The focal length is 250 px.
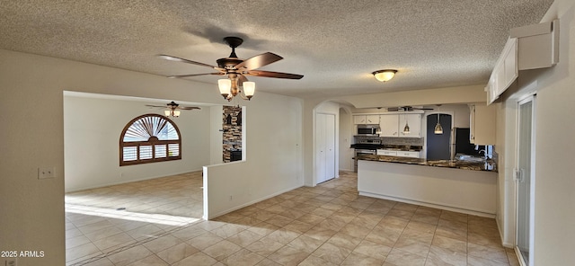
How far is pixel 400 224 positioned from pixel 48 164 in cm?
473

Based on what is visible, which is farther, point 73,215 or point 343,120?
point 343,120

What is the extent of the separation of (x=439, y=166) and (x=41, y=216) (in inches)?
232

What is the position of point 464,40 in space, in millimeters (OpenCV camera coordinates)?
(1586, -823, 2195)

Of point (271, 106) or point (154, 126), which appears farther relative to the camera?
point (154, 126)

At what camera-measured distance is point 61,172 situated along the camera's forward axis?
2734 millimetres

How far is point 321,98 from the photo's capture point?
20.1 feet

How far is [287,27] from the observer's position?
187 centimetres

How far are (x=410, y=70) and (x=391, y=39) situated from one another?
1.36 m

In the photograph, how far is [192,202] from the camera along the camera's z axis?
16.9ft

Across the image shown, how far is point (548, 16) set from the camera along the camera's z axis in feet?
5.10

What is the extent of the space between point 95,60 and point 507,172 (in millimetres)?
5160

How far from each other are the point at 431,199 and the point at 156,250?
15.8 ft

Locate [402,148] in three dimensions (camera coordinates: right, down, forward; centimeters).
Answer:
(359, 49, 764)

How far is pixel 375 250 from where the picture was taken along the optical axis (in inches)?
123

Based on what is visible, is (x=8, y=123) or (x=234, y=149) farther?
(x=234, y=149)

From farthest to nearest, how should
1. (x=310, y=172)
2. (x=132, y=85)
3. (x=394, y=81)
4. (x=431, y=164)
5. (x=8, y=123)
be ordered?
1. (x=310, y=172)
2. (x=431, y=164)
3. (x=394, y=81)
4. (x=132, y=85)
5. (x=8, y=123)

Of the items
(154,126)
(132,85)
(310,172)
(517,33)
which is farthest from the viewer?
(154,126)

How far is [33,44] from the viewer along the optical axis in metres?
2.25

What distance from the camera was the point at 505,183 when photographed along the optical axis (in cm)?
317

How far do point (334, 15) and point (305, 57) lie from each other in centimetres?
99

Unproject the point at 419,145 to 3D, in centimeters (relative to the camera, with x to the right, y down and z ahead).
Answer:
(414, 38, 773)

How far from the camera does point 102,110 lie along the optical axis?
6.56m
